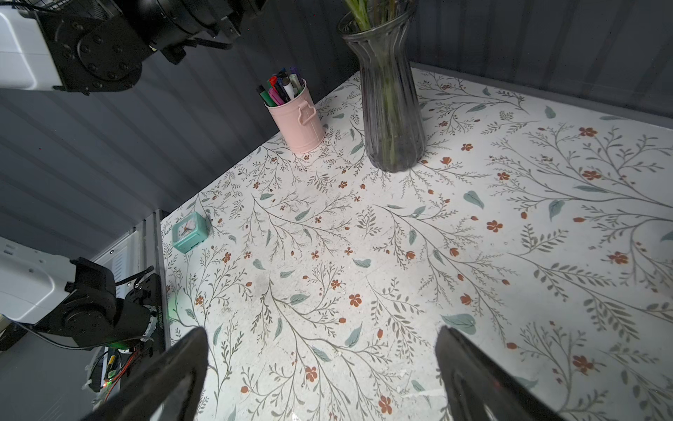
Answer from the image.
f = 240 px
Estimate how far from the lens point 235,313 is. I need it in millimetres. Leave out the unit.
=> 363
Estimate how far from the lens point 506,313 is. I need it in millimetres. Leave out the unit.
=> 251
Estimate how far from the lens point 342,188 is. I need it in millimetres. Leave out the unit.
=> 434
Estimate how far from the lens point 392,393 is. I need it in millimetres. Leave out the unit.
=> 246
Estimate how far from the lens point 130,153 is. I need it in millimetres. Leave out the unit.
=> 530
Estimate how far from the lens point 178,207 is. I need it in millimetres. Leave out the unit.
=> 586
Point 215,18 is how far from the camera in millimetres? Leave out the unit.
=> 237
